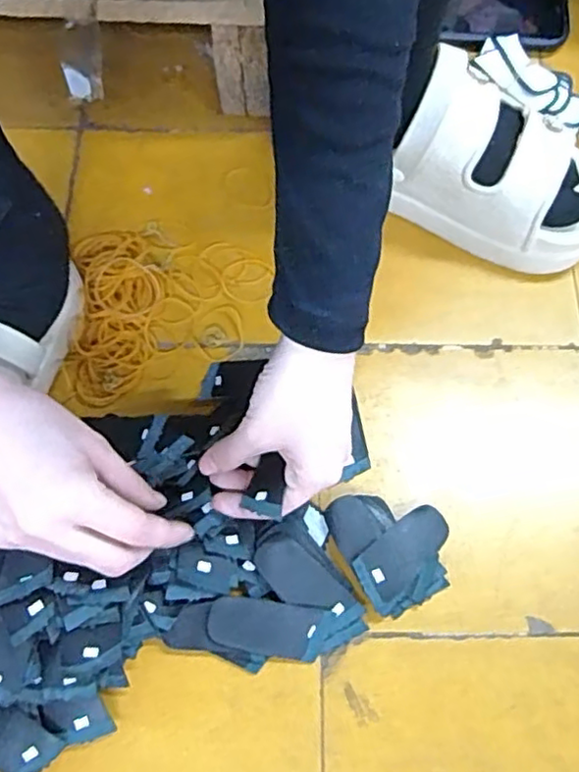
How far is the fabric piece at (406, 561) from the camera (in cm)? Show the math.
Opposite edges: (361, 586), (448, 530)
Physical span ≈ 6.7 cm
Span in pixels = √((448 − 361)² + (586 − 530)²) = 103 px
Focal length ≈ 650 px
Distance from the camera = focal length × physical span ÷ span in pixels = 650 × 6.7 ÷ 103 = 42.3 cm
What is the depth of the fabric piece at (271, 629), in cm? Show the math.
Opposite edges: (207, 616), (322, 640)
Physical span ≈ 7.3 cm
Span in pixels = √((322 − 207)² + (640 − 616)²) = 117 px
Distance from the camera = focal length × physical span ÷ span in pixels = 650 × 7.3 ÷ 117 = 40.6 cm
